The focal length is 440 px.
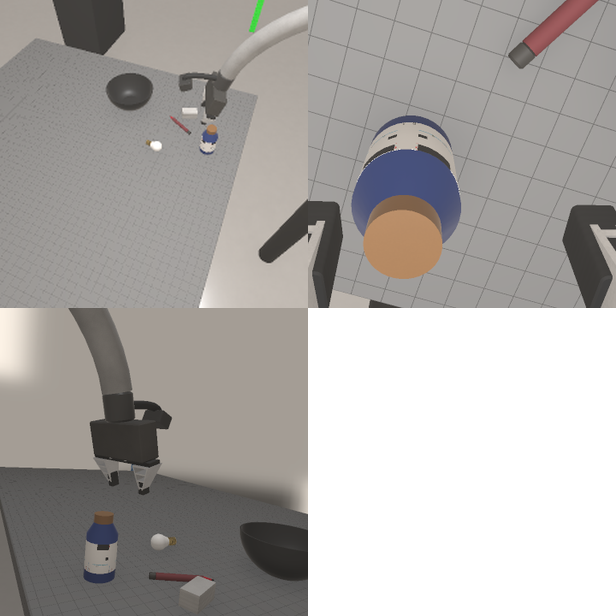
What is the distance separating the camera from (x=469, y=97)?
248 millimetres

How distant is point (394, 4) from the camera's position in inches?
8.98

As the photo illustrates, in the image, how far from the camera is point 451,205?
18.5 cm

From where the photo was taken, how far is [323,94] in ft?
0.790

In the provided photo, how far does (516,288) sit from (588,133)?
0.113 meters

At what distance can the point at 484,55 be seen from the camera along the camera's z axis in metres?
0.241

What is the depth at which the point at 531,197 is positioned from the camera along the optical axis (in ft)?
0.895

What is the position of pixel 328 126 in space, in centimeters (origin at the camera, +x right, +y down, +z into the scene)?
(-7.8, -1.6, 24.7)

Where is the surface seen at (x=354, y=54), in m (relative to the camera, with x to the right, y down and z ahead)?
(-0.059, -0.055, 0.235)

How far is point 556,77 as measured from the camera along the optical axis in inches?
9.78

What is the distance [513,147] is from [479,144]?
2.0 cm

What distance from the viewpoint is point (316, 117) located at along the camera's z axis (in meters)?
0.245

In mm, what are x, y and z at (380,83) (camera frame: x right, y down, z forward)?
(-46, -40, 241)

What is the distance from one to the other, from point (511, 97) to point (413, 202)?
10.9 cm

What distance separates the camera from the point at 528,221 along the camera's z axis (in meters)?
0.278
